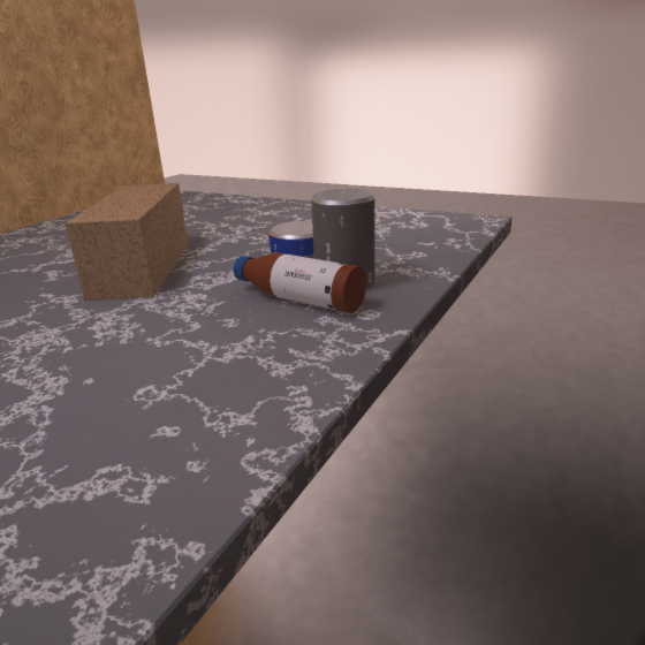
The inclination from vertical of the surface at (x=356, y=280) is 0 deg.
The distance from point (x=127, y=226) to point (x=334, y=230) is 9.4in.
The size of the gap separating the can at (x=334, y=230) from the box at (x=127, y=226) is 7.8in.
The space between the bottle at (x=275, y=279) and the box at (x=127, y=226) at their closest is 3.9in.
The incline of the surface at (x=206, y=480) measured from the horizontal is 0 deg.
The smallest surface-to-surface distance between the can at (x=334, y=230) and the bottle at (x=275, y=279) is 0.3in.
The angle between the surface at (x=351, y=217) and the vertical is 0 deg.
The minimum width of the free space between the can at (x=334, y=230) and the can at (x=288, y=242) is 2.9in.
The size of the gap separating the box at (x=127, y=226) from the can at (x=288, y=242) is 5.3in.
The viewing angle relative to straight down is 65 deg.
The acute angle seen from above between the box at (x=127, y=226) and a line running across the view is 88 deg.
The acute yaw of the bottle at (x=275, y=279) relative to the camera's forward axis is 56 deg.
